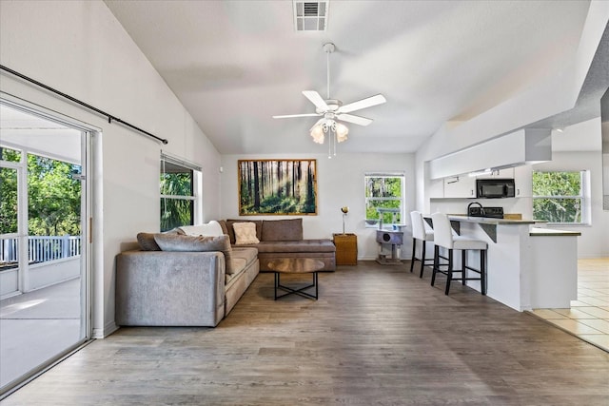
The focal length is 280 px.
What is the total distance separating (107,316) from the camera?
8.52ft

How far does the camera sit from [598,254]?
5.92m

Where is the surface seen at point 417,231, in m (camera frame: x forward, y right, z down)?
(4.70, 1.92, 0.49)

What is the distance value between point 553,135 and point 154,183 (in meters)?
6.98

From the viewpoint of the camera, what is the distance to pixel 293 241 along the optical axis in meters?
5.46

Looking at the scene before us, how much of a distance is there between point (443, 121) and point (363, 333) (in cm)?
385

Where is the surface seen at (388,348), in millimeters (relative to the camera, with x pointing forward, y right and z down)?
(2270, 693, 1198)

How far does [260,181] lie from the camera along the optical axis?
19.7ft

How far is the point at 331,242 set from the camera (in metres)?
5.35

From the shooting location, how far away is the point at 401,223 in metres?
6.07

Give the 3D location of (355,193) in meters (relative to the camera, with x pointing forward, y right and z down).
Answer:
(6.01, 1.11, -0.21)

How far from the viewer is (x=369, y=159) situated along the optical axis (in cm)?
602

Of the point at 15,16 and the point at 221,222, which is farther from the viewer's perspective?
the point at 221,222

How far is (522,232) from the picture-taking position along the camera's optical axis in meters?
3.10

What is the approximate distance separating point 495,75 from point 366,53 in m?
1.74

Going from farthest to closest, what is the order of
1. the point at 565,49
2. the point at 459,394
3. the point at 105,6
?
the point at 565,49
the point at 105,6
the point at 459,394

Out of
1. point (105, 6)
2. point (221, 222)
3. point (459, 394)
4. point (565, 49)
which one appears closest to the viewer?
point (459, 394)

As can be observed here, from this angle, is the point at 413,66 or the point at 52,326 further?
the point at 413,66

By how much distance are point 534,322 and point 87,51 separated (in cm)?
487

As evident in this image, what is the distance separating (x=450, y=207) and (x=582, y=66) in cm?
366

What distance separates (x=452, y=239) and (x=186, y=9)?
398cm

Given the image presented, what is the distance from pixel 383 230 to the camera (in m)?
5.70

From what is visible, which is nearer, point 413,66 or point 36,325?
point 36,325
